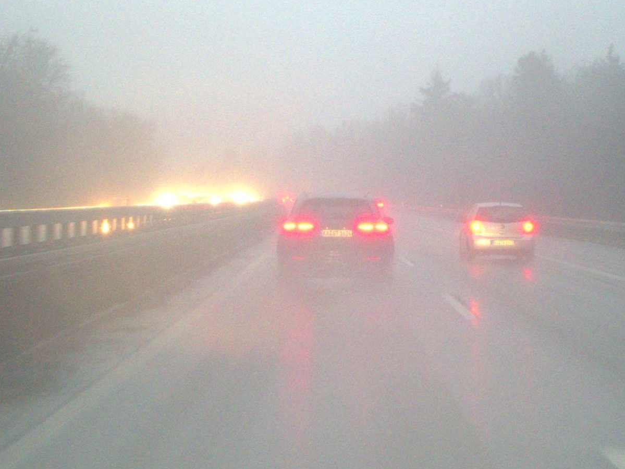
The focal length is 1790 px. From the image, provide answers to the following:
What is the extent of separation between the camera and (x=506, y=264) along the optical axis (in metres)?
41.2

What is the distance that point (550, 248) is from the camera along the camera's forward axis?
41220mm

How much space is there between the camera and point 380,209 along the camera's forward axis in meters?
27.1

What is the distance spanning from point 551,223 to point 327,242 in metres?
15.4

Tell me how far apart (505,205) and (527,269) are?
1569 millimetres

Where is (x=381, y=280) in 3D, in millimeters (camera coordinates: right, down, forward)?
(1037, 699, 26954)

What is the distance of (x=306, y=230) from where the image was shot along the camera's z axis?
27156 millimetres

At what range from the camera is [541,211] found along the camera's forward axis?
41.3 meters

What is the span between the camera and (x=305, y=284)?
1062 inches

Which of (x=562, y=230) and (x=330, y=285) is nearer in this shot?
(x=330, y=285)

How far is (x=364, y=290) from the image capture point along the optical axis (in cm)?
2699

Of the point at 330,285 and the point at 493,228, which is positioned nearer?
the point at 330,285

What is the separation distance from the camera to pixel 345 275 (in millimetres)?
26967

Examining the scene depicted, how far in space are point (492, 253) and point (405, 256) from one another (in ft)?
47.8

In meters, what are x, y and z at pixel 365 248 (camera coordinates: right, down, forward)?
(0.80, 0.21, 26.98)

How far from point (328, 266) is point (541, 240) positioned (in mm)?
15238

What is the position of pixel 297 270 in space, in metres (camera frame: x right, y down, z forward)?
(-0.22, 0.54, 26.93)

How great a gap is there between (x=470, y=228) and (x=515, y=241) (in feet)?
3.59

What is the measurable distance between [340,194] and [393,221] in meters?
0.90

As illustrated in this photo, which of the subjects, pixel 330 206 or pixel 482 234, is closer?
pixel 330 206

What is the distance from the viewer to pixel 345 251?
27.0m
